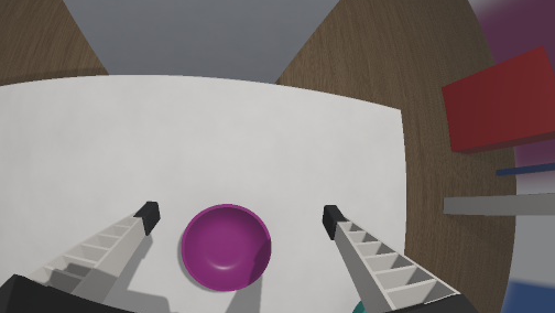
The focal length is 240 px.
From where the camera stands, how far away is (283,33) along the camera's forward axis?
2.119 feet

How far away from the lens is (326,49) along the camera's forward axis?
1424 millimetres

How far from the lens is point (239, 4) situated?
1.693ft

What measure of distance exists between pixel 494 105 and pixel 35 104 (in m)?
2.323

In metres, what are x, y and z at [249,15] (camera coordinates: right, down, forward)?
(-0.069, -0.378, 0.562)

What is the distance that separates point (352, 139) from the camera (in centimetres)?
28.5

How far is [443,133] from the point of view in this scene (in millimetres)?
1735

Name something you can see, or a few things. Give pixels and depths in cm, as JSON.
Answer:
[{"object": "bowl", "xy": [226, 247], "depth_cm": 21.5}]

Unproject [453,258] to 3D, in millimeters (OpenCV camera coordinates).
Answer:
(1623, 892, 1627)

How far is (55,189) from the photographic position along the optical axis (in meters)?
0.168

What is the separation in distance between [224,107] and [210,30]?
1.668 ft

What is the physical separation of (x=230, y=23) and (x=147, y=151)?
1.740 feet

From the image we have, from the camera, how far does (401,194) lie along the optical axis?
0.989 feet

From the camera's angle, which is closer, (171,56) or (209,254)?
(209,254)

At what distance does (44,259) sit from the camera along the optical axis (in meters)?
0.149

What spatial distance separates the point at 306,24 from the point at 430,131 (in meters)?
1.575

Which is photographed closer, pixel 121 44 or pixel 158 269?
pixel 158 269

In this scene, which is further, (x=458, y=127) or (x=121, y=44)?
(x=458, y=127)
